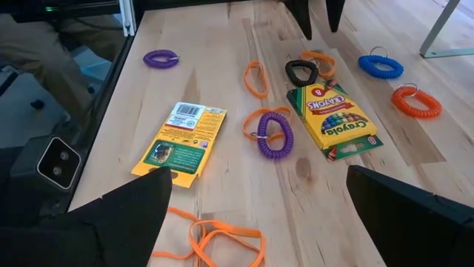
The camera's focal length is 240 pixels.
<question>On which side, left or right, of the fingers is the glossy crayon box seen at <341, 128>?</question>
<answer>right</answer>
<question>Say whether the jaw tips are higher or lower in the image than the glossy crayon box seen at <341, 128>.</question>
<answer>lower</answer>
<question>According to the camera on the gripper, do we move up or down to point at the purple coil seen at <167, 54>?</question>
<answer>up</answer>
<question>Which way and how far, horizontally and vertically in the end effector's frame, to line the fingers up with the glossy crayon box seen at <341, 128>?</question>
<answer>right 10.5 cm; down 3.8 cm</answer>
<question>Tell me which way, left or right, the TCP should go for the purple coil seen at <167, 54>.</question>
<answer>left</answer>
